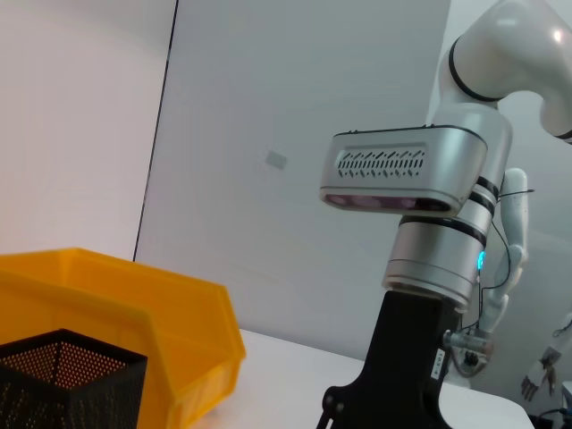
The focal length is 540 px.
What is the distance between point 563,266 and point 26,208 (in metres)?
2.456

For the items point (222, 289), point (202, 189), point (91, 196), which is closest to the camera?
point (222, 289)

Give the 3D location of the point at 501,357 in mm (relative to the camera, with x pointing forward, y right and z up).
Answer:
(2568, 1035, -655)

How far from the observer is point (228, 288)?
0.833 meters

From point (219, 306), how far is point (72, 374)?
0.182 m

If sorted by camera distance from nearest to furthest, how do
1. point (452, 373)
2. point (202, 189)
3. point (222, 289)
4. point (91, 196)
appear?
point (222, 289) < point (91, 196) < point (202, 189) < point (452, 373)

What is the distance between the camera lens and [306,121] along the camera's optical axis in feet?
2.638

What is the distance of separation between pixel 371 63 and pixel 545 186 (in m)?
2.004

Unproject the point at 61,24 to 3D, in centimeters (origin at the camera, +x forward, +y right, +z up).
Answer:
(62.1, -24.7, 21.8)

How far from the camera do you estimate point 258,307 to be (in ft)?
2.699

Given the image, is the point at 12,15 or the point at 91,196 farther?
the point at 91,196

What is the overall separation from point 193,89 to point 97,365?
0.564m

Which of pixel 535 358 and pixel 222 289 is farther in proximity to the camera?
pixel 535 358

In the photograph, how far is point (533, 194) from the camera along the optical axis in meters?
2.497

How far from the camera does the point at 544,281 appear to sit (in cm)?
251.4

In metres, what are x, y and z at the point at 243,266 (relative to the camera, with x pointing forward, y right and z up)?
(0.827, -0.056, -0.076)

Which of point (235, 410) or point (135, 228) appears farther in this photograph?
point (135, 228)

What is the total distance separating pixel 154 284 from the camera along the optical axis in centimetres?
54.9

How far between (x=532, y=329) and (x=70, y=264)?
2.442m

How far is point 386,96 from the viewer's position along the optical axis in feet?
2.560

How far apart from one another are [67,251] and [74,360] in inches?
9.09

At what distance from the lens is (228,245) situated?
831 mm

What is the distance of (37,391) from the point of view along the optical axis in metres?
0.287
